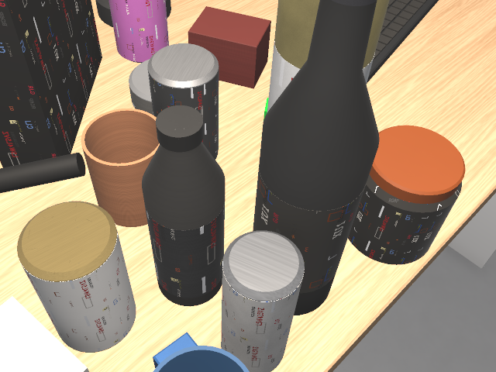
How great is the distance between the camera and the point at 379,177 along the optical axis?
1.406 feet

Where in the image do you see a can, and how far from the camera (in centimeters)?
[260, 297], 32.0 centimeters

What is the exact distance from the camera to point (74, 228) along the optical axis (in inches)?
14.09

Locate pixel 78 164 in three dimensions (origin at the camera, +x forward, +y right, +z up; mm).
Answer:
(465, -151, 19)

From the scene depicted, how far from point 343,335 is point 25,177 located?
310 millimetres

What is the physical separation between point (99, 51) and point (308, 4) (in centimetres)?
36.5

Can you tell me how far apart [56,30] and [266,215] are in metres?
0.296

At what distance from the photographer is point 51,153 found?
0.523m

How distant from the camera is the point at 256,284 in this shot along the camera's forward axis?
1.059ft

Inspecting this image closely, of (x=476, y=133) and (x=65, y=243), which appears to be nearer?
(x=65, y=243)

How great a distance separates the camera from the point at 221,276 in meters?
0.457

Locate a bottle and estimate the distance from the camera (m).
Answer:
(185, 209), 0.354 m

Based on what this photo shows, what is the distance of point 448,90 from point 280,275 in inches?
17.86

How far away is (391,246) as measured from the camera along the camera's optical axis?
0.468 metres

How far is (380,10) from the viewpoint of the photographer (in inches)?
15.63

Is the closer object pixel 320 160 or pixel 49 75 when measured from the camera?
pixel 320 160

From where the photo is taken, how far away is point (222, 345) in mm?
416

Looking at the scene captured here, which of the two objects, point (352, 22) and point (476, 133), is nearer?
point (352, 22)

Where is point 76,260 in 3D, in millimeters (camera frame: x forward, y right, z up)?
(342, -112, -48)
